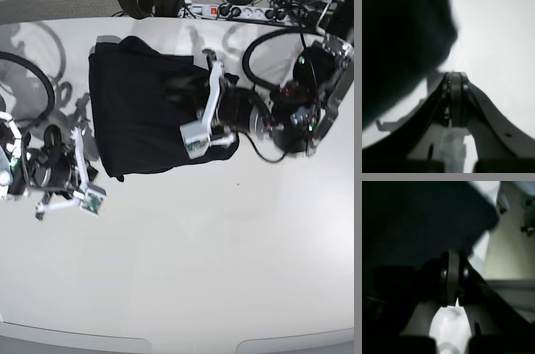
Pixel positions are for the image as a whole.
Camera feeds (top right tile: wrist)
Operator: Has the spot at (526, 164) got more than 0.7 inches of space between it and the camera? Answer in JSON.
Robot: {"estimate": true}
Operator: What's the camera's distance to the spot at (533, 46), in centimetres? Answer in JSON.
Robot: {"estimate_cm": 17.9}
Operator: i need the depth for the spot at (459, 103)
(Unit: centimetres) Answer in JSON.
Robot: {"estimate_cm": 9.6}
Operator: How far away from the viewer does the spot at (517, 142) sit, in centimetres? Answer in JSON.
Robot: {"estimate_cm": 5.1}
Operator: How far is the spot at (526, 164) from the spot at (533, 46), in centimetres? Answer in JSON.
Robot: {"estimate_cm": 19.3}
